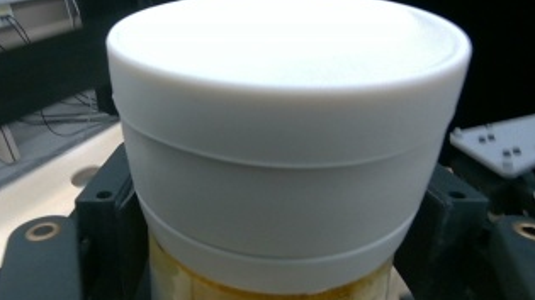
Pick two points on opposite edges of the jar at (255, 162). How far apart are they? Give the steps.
Real span ≈ 5.3 cm
Endpoints: (129, 162), (435, 162)
Span in the image = 435 - 129 = 306 px
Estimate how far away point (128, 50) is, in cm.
5.7
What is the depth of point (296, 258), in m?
0.06
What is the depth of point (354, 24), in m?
0.07
